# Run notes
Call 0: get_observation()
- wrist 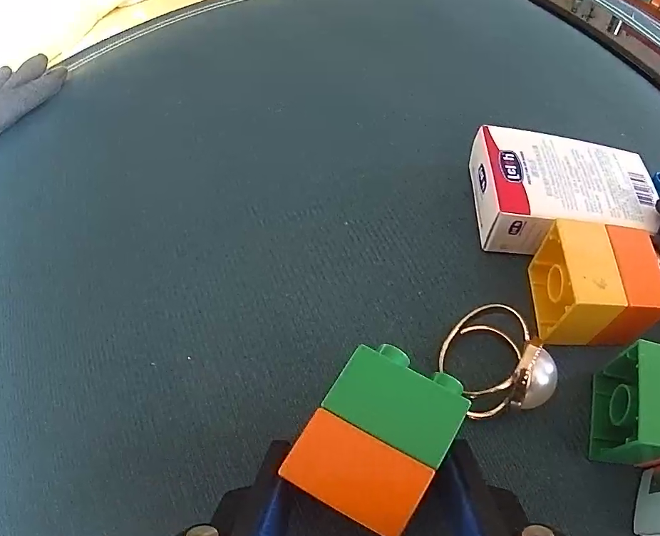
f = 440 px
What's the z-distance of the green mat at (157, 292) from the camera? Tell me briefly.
15.9 cm, roughly.

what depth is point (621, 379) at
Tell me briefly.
Estimated at 11.6 cm.

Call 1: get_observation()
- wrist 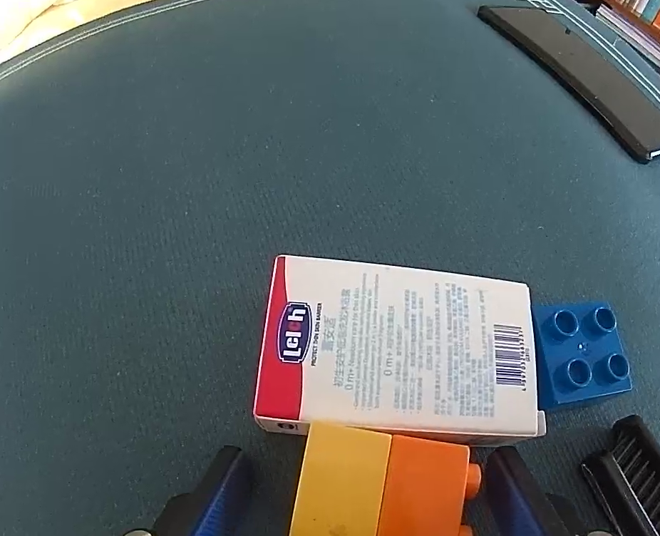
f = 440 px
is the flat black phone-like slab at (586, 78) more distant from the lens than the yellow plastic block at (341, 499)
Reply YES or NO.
YES

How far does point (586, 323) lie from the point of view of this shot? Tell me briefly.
About 12.0 cm from the camera.

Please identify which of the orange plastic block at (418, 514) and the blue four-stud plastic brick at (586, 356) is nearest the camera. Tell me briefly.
The orange plastic block, I think.

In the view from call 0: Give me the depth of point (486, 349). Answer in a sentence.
I'd say 14.0 cm.

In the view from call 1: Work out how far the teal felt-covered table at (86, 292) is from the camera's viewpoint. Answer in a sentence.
It's 14.1 cm away.

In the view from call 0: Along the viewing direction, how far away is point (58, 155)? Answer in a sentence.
Its depth is about 21.5 cm.

